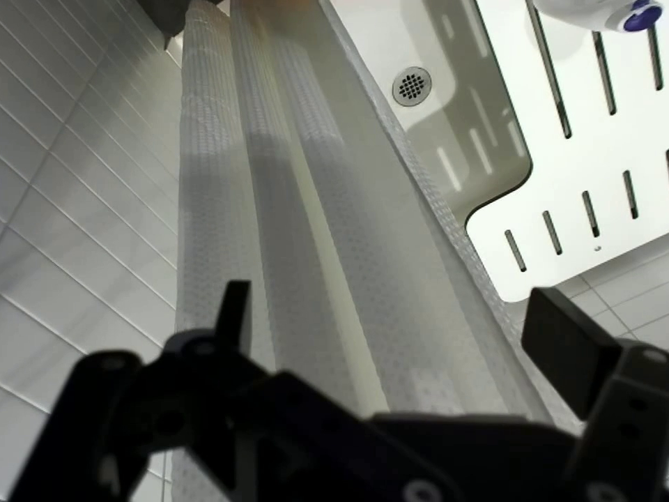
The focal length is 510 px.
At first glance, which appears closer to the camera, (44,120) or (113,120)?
(44,120)

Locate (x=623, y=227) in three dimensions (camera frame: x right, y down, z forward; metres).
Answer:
(0.652, -0.053, 1.209)

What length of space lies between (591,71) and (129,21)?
2.963ft

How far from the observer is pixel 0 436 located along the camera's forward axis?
1.154ft

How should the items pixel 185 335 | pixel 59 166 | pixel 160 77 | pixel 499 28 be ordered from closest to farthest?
pixel 185 335
pixel 59 166
pixel 499 28
pixel 160 77

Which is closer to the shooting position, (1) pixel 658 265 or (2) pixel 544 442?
(2) pixel 544 442

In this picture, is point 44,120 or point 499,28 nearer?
point 44,120

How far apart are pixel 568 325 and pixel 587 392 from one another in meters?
0.017

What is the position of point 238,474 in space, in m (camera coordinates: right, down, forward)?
(-0.019, 0.044, 0.099)

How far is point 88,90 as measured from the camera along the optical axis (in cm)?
72.0

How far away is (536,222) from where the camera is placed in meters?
1.173

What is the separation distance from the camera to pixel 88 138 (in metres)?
0.652

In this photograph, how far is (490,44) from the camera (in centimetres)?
89.9

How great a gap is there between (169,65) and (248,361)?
1173 mm

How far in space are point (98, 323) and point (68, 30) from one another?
50.8 cm

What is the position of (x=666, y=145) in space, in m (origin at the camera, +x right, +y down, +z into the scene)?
(0.671, -0.215, 1.089)

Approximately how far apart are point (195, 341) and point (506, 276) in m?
1.240

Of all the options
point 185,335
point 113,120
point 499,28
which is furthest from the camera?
point 499,28

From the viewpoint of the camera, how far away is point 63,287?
1.577 ft

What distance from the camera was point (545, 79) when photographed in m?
0.960

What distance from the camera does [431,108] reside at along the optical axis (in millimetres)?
1341

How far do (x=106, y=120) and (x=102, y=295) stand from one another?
0.320m

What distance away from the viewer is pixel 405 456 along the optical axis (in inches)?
3.00
